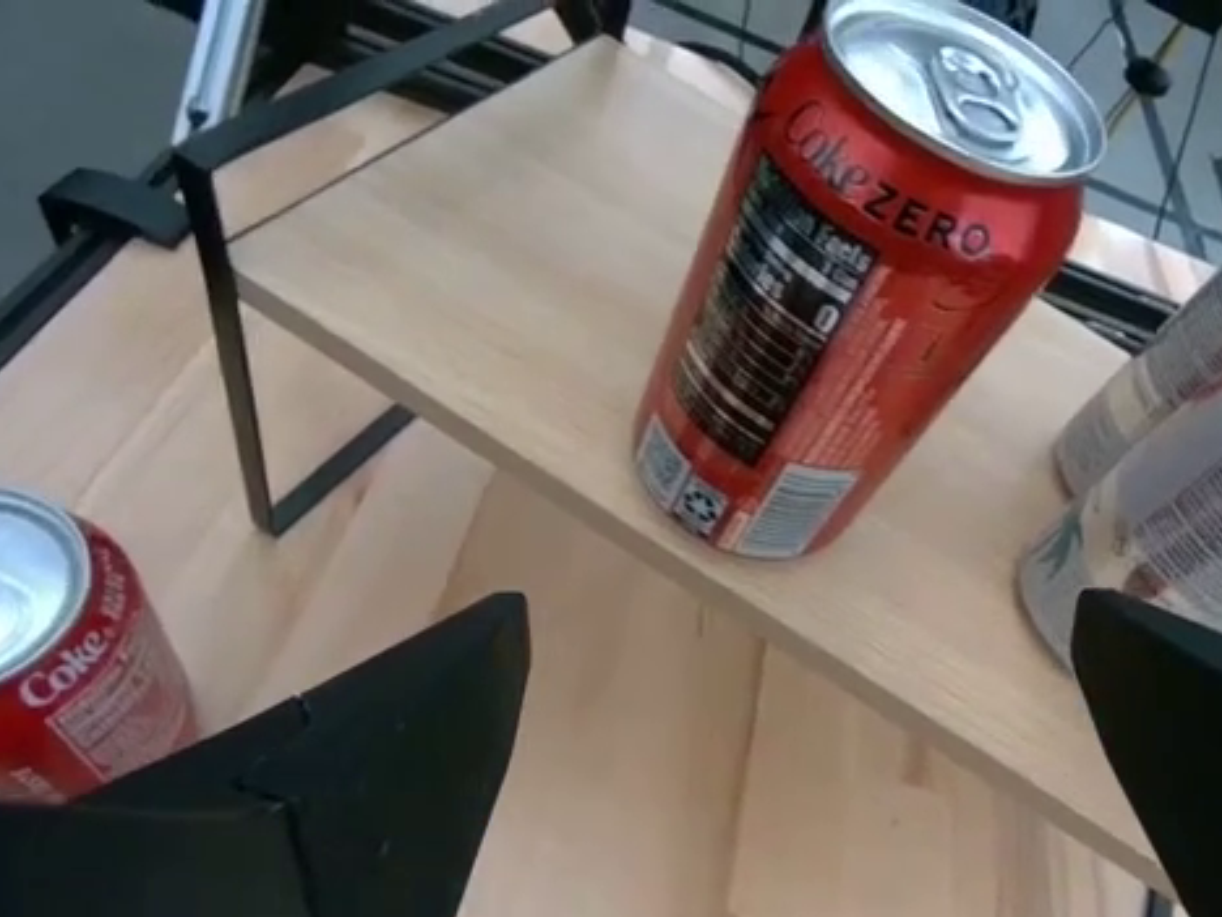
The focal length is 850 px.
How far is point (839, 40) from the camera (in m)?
0.140
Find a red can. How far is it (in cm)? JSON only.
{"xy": [857, 288], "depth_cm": 14.6}
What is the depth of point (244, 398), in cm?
26.7
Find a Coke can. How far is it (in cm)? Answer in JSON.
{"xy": [11, 657], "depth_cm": 18.1}
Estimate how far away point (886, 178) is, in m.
0.135
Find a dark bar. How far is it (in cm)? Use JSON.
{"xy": [231, 340], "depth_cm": 24.6}
